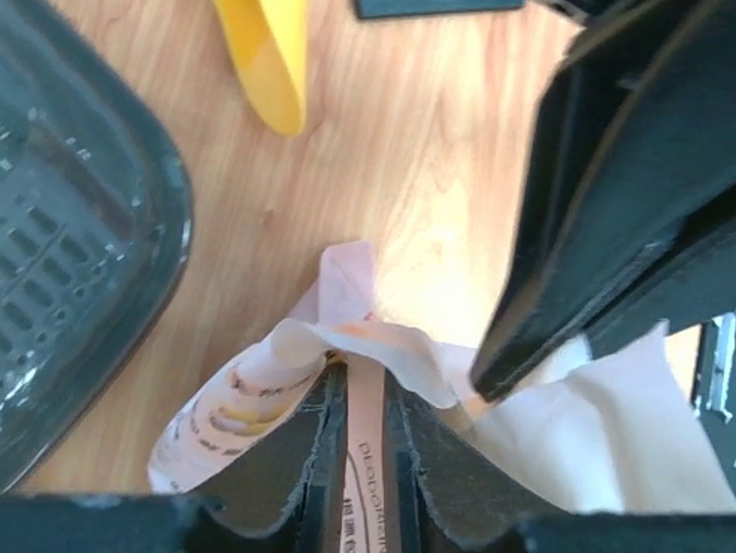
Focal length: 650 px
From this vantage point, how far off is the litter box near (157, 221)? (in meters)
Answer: 0.240 meters
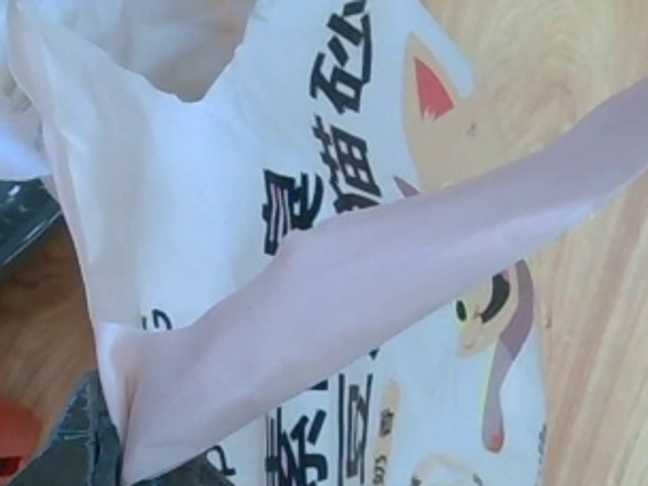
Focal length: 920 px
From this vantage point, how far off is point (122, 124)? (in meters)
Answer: 0.150 meters
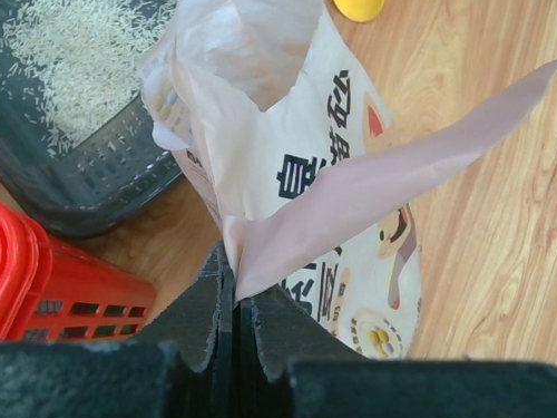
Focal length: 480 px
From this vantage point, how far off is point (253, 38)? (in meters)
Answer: 0.180 meters
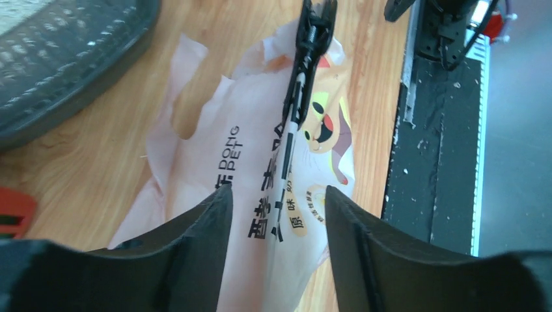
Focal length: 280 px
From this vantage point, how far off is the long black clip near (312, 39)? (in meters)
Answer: 0.172 meters
